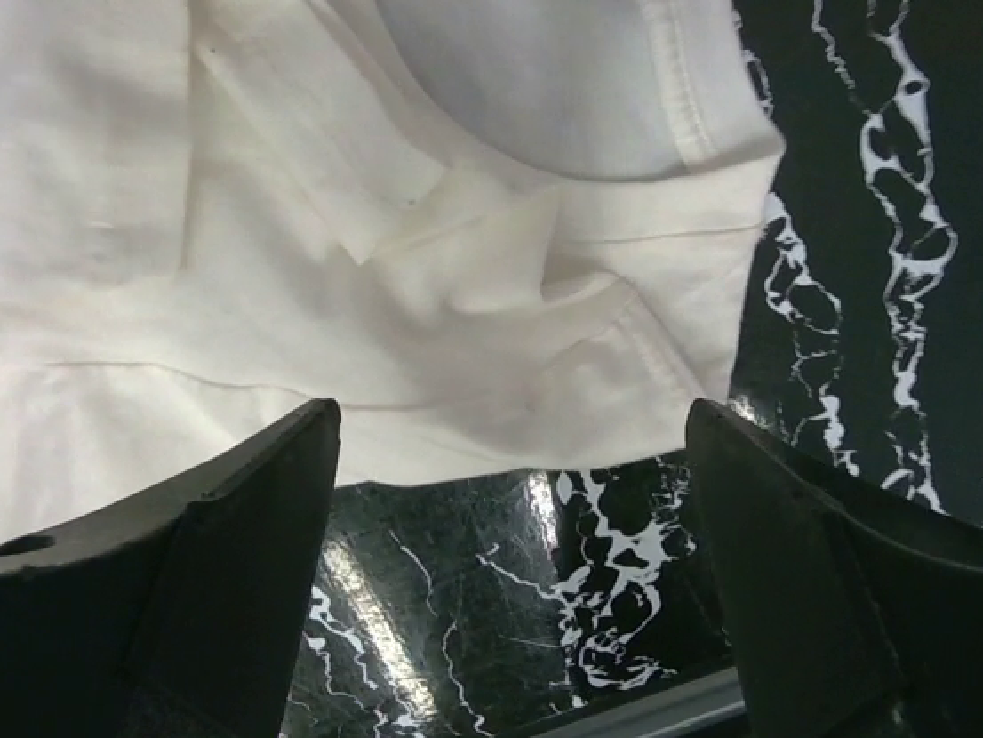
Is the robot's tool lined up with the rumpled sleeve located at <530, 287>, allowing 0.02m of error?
No

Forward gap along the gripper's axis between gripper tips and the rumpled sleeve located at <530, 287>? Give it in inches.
2.9

